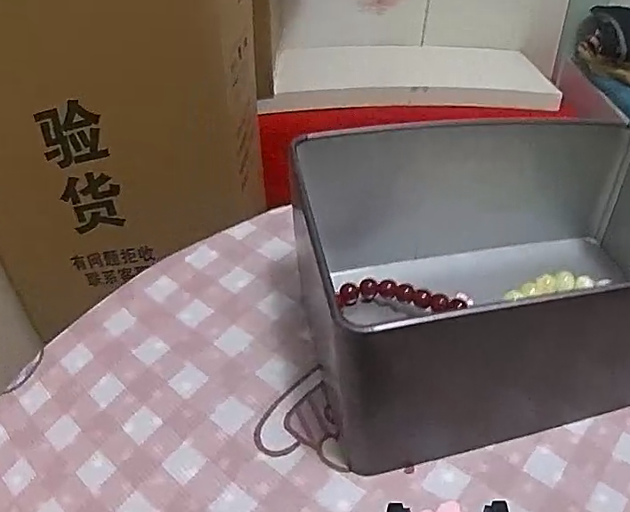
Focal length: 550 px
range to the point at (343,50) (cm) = 136.5
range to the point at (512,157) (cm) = 20.6
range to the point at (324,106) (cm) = 116.8
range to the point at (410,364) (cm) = 12.9
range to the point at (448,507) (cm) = 11.9
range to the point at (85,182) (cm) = 78.7
